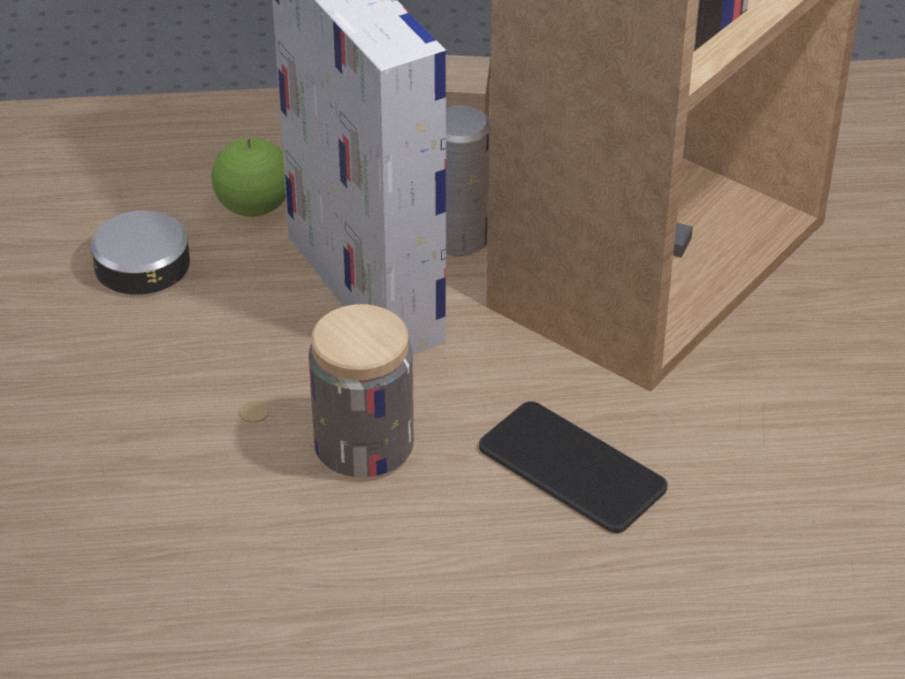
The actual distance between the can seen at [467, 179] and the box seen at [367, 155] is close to 0.2m.
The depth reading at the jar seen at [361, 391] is 1.5m.
